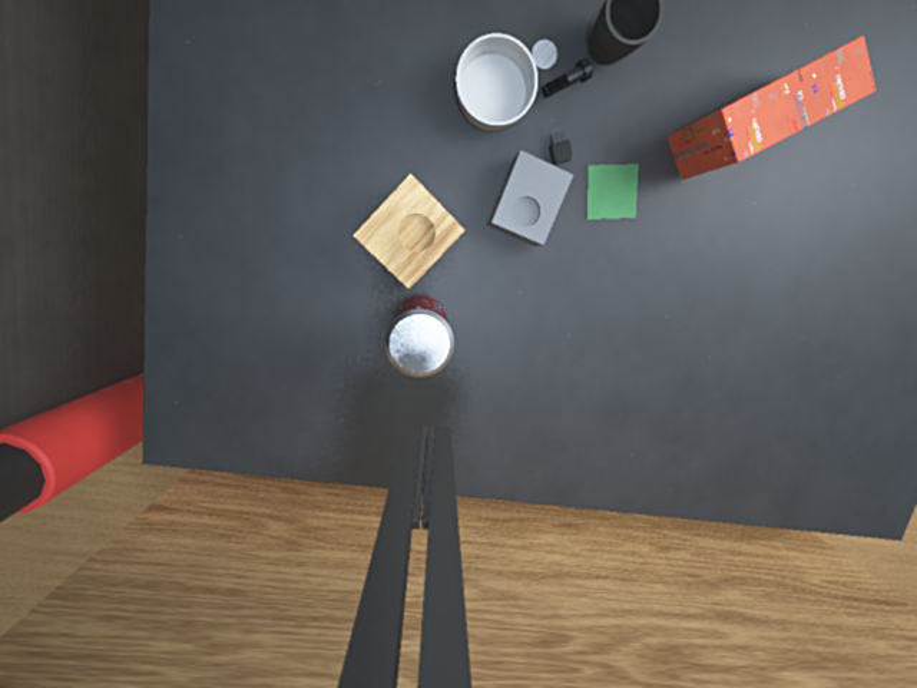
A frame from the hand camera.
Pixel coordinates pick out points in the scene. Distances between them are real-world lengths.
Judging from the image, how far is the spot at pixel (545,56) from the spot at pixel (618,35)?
72 millimeters.
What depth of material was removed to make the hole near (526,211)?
6 millimeters.
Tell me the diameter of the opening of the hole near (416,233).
35 millimeters.
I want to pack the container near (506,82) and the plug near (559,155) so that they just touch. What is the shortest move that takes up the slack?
35 millimeters.
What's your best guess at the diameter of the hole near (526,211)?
28 millimeters.
